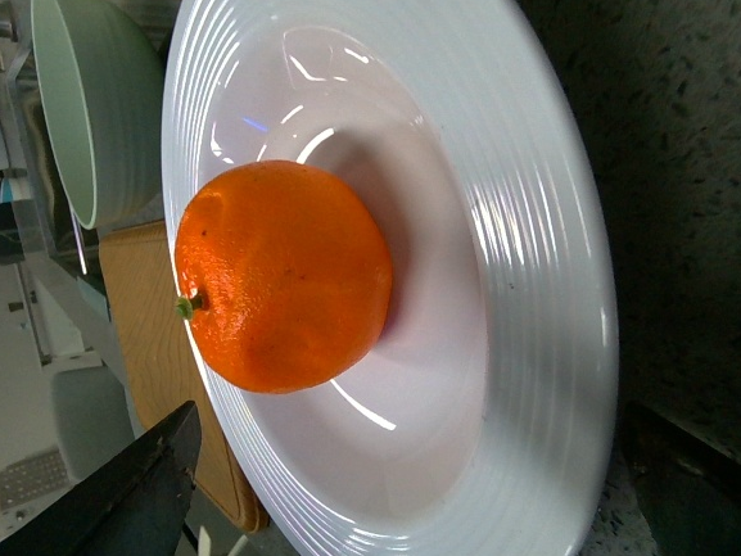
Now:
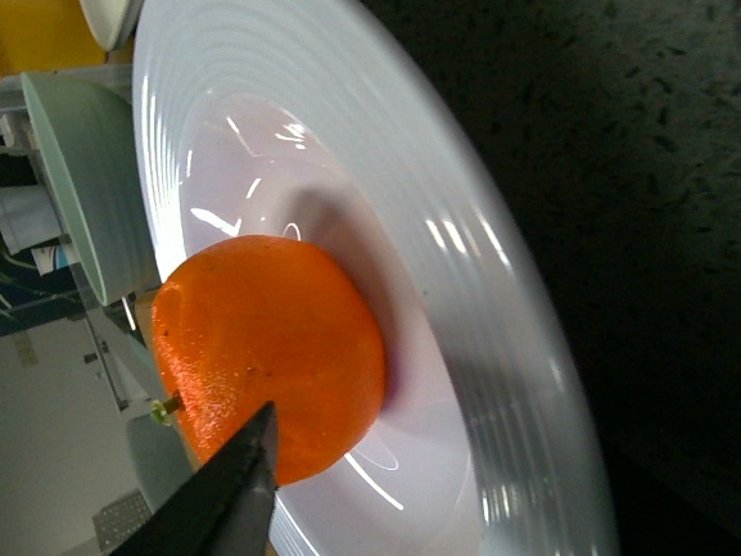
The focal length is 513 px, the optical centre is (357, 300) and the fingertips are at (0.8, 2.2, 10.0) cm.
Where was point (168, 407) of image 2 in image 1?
[193, 303]
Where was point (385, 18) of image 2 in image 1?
out of view
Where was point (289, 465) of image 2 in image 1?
[299, 370]
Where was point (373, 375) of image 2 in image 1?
[381, 301]
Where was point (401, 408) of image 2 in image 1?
[396, 340]
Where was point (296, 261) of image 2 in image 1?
[330, 186]
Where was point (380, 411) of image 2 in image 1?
[377, 339]
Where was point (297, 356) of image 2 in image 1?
[328, 264]
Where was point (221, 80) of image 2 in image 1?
[290, 7]
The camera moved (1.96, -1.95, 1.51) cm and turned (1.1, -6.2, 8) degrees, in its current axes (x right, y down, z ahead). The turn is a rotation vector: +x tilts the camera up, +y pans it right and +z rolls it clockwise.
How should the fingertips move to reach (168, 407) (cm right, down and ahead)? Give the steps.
Same point in image 1: (193, 303)
Lens distortion: small
Without the rotation = (193, 303) rotated by (-1.1, 6.2, -8) degrees = (255, 331)
Disparity in x = 255 − 168 = 87 px
Pixels from centre = 255 − 357 = -102 px
Depth = (focal length × move right − pixels from centre × move ahead) / disparity = (513 × 1.96 − (-102) × 1.51) / 87 = (1005.48 − (-154.02)) / 87 = 1159.5 / 87 = 13.3 cm
Right of the camera = (x − centre x) × depth / focal length = (168 − 357) × 13.3 / 513 = -4.9 cm
Down from the camera = (y − centre y) × depth / focal length = (407 − 300) × 13.3 / 513 = 2.8 cm
From the fingertips = (right, down, depth) − fingertips = (-4.9, 2.8, 13.3) − (0.8, 2.2, 10.0) = (-5.7, 0.6, 3.3) cm
Between the fingers? no
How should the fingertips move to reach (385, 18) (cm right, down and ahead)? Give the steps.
Same point in image 1: out of view, so can't triangulate
Estimated depth ≈ 10.9 cm
Right of the camera = (x − centre x) × depth / focal length = (385 − 357) × 10.9 / 513 = 0.6 cm
Down from the camera = (y − centre y) × depth / focal length = (18 − 300) × 10.9 / 513 = -6.0 cm
From the fingertips = (right, down, depth) − fingertips = (0.6, -6.0, 10.9) − (0.8, 2.2, 10.0) = (-0.2, -8.2, 0.9) cm
Between the fingers? no
